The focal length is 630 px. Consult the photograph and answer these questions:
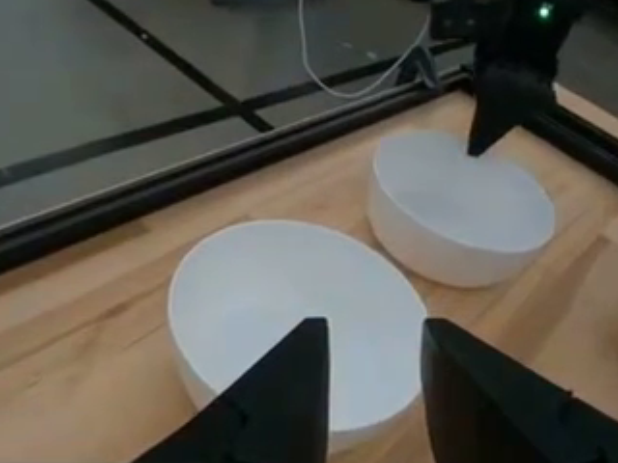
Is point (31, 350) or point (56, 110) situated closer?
point (31, 350)

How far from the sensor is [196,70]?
2375mm

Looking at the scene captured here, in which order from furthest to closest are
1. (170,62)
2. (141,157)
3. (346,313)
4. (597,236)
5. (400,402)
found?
(170,62), (141,157), (597,236), (346,313), (400,402)

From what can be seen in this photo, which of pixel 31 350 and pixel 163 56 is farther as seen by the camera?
pixel 163 56

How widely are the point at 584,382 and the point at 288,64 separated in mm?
2289

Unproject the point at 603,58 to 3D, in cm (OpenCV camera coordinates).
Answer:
(160.1, -93.9, 336.1)

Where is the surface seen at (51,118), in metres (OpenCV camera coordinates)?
(-0.798, -0.350, 1.958)

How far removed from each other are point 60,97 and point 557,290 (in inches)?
74.95

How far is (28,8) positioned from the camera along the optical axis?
2437 mm

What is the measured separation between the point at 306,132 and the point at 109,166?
54.86 inches

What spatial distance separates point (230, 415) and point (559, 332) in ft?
1.526

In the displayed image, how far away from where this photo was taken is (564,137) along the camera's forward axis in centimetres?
72.3

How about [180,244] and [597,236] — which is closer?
[180,244]

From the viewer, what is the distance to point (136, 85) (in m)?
2.212

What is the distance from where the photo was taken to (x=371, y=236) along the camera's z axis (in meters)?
0.518

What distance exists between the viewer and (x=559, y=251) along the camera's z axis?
1.855 ft

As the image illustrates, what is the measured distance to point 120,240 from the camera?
44.5 cm

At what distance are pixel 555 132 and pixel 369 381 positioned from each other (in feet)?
1.630

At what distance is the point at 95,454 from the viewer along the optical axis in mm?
326

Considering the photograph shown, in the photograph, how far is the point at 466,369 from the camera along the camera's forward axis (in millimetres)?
81

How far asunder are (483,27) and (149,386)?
1.169 ft

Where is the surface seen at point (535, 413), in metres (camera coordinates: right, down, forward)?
(0.025, 0.020, 0.069)

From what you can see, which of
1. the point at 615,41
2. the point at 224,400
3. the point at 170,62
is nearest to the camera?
the point at 224,400
